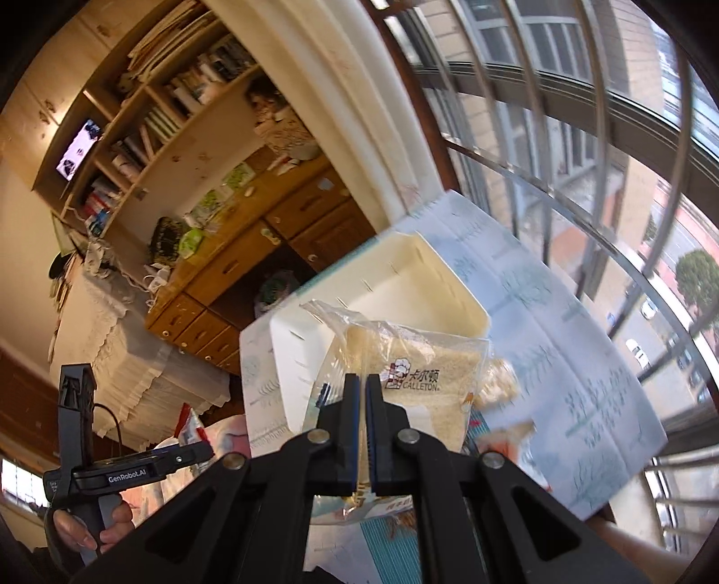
Point (242, 371) is at a depth of 59.5 centimeters.
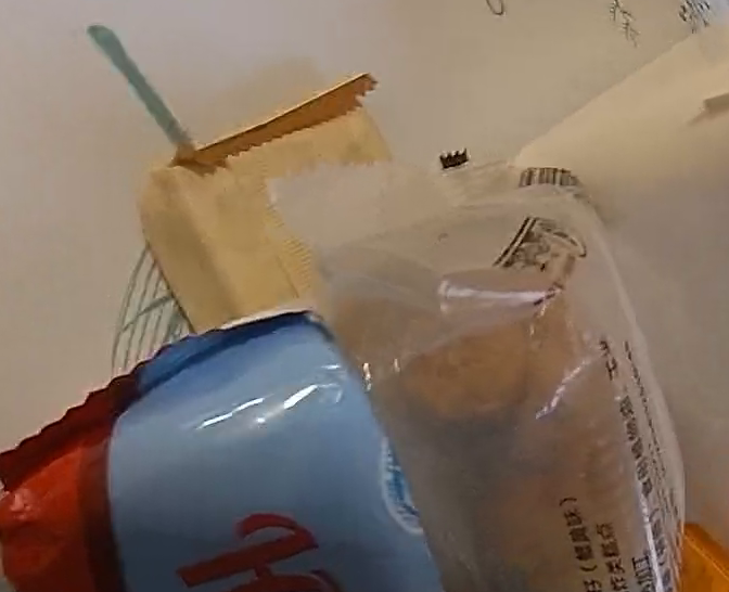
Point (551, 103) is at a depth of 21.0 centimeters.
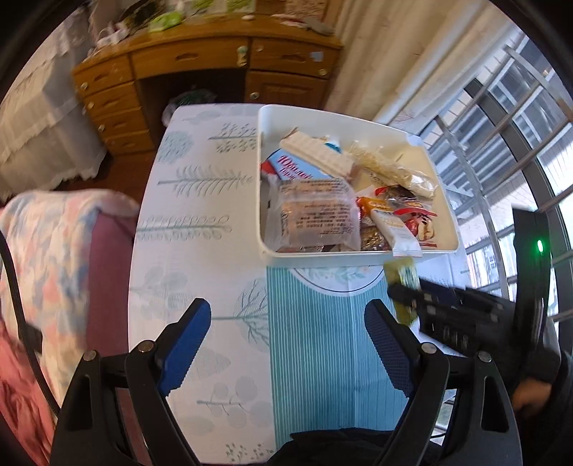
Point (319, 196) is at a depth of 25.6 centimeters.
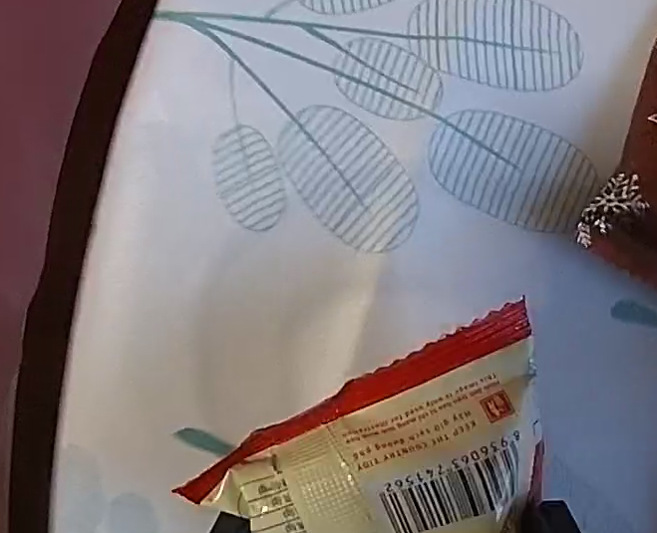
Point (467, 240) is at a depth of 13.1 centimeters.
